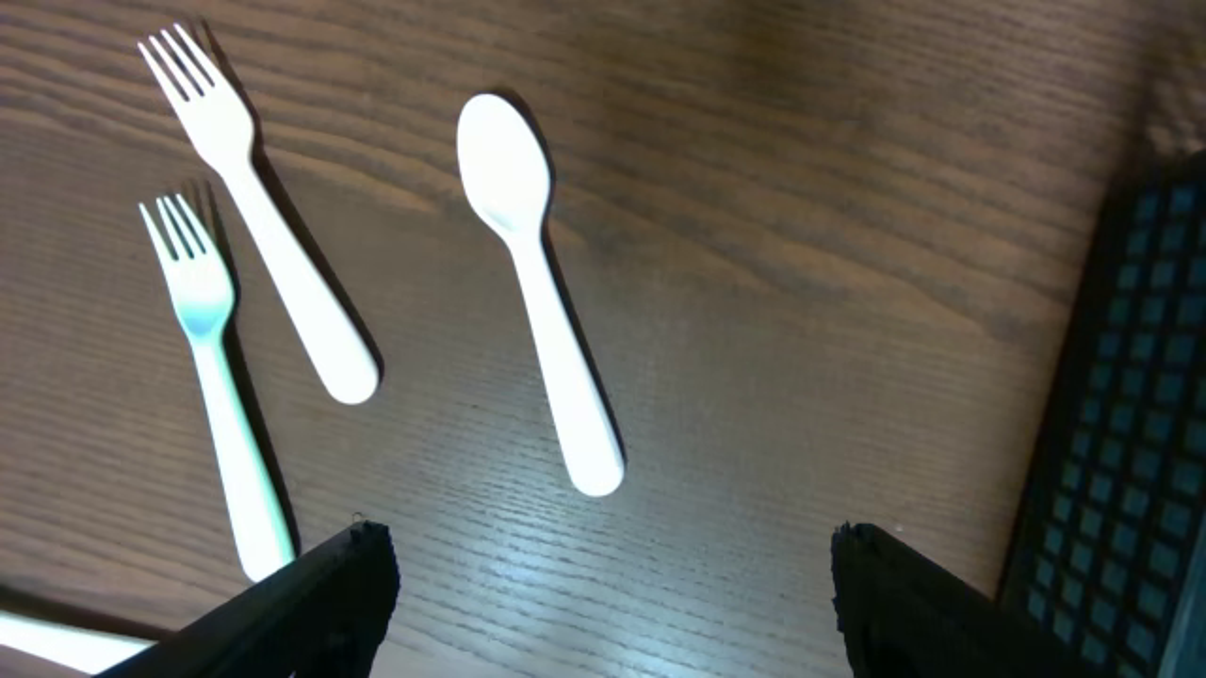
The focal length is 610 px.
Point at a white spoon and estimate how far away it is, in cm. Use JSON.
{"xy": [504, 166], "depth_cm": 23.4}
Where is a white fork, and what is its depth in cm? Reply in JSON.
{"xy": [202, 96], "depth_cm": 24.2}
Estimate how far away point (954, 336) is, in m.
0.241
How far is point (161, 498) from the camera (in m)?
0.256
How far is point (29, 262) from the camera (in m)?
0.252
